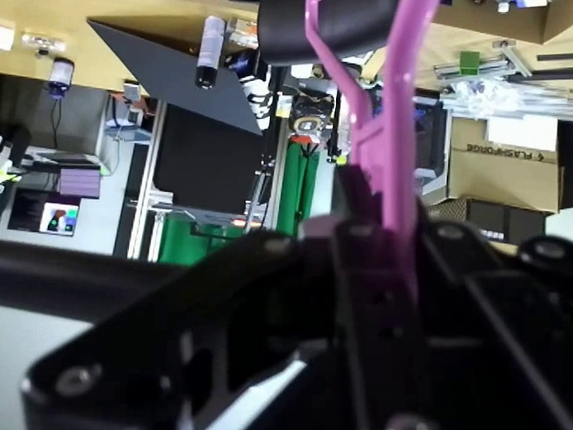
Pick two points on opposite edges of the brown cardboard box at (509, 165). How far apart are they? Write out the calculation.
Physical size ≈ 66.8 cm
Opposite edges: (450, 157), (559, 172)
Size in pixels = sqrt((559 - 450)^2 + (172 - 157)^2) = 110 px
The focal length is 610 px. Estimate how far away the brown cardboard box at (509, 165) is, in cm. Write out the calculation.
Depth = focal length * physical size / size in pixels = 610 * 66.8 / 110 = 370.4 cm
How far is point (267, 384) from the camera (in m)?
0.118
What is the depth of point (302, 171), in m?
3.586
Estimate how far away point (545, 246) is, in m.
0.121
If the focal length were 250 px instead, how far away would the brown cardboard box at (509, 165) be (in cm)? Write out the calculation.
Depth = focal length * physical size / size in pixels = 250 * 66.8 / 110 = 151.8 cm
